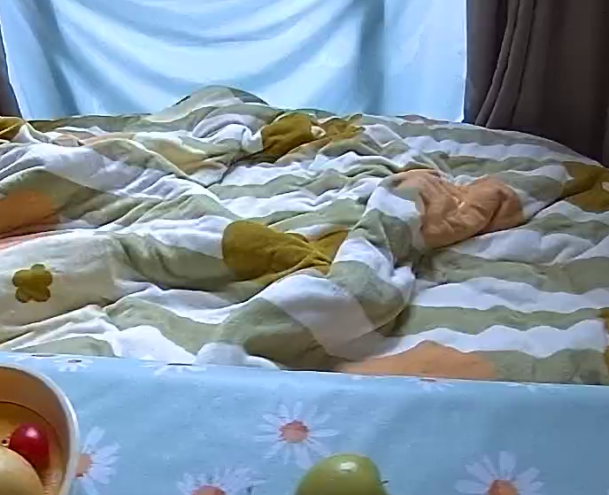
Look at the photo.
<question>Nearer to camera: pixel (x=266, y=50), or pixel (x=158, y=320)?</question>
<answer>From the camera's viewpoint, the closer of pixel (x=266, y=50) and pixel (x=158, y=320) is pixel (x=158, y=320).</answer>
<question>Camera-to-pixel (x=466, y=338) range? I need it in centimeters.</question>
<answer>The range from the camera to pixel (x=466, y=338) is 66.3 cm.</answer>
<question>depth of pixel (x=254, y=158)
I need it in centimeters.</question>
<answer>Pixel (x=254, y=158) is at a depth of 114.8 cm.</answer>
<question>Estimate the camera's range to pixel (x=422, y=398). I need it in centimeters.</question>
<answer>From the viewpoint of this photo, pixel (x=422, y=398) is 38.0 cm away.</answer>
<question>Compare the depth of pixel (x=450, y=190) and pixel (x=10, y=385). Which is farther?</question>
<answer>Measured from the camera, the farther of pixel (x=450, y=190) and pixel (x=10, y=385) is pixel (x=450, y=190).</answer>
